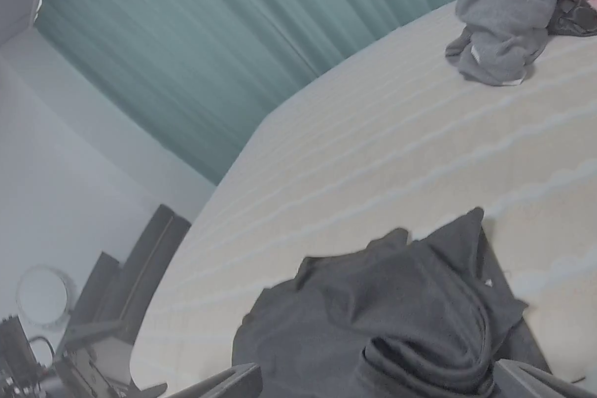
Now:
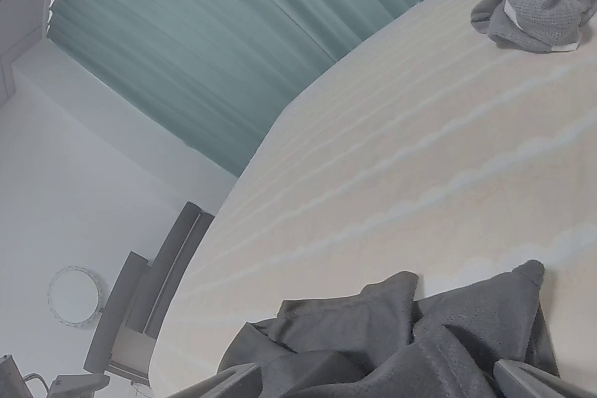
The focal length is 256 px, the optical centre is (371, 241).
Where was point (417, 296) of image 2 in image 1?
[409, 241]
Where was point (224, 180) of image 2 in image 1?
[199, 183]
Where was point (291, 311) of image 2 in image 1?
[311, 264]
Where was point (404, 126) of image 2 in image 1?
[392, 136]
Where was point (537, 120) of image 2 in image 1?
[486, 133]
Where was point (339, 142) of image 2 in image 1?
[334, 147]
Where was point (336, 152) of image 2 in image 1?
[333, 154]
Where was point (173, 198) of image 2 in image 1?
[147, 200]
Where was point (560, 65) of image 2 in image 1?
[506, 96]
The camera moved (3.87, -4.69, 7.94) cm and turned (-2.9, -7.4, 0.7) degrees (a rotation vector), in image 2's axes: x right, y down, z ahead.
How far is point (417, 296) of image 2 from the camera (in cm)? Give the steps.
Same point in image 1: (409, 241)
Lens distortion: small
With the camera's turn undone = (409, 241) rotated by (2.9, 7.4, -0.7) degrees = (444, 227)
Shift in y = 227 - 296 = -69 px
Pixels from centre = 227 - 241 = -14 px
Depth = (focal length * move down - pixels from centre * move ahead) / shift = (256 * (-4.69) - (-14) * 7.94) / (-69) = (-1200.64 - (-111.16)) / (-69) = -1089.48 / (-69) = 15.8 cm
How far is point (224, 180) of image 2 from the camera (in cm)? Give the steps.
Same point in image 1: (199, 183)
Lens distortion: too large to triangulate
Depth by eye ~ 228.8 cm
